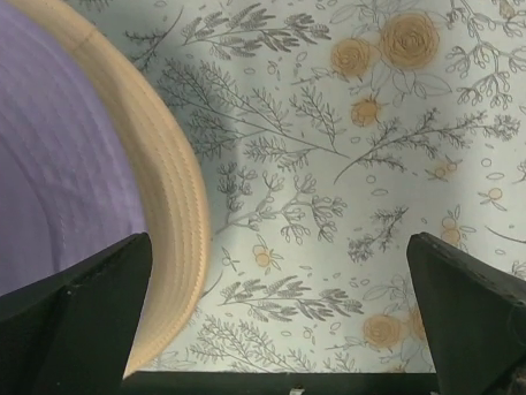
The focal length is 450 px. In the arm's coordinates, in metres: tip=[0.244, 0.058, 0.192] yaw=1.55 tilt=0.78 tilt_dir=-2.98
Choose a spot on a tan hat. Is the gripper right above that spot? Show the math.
Tan hat: at (160, 156)
Where the gripper would land: (328, 181)
Offset right in the image ≈ -0.081 m
Offset up in the image ≈ 0.023 m
Image right, in the arm's axes = (cos(yaw), sin(yaw)) = (cos(1.55), sin(1.55)) = (0.021, 1.000)
Image up, in the arm's axes = (-sin(yaw), cos(yaw)) = (-1.000, 0.021)
Move = offset right · image right + offset up · image up = -0.081 · (0.021, 1.000) + 0.023 · (-1.000, 0.021) = (-0.025, -0.081) m
New position = tip + move = (0.244, 0.058) + (-0.025, -0.081) = (0.219, -0.023) m
Length of the move = √((-0.025)² + (-0.081)²) = 0.085 m
Lined up (within 0.02 m)? 0.085 ≥ 0.02, so no
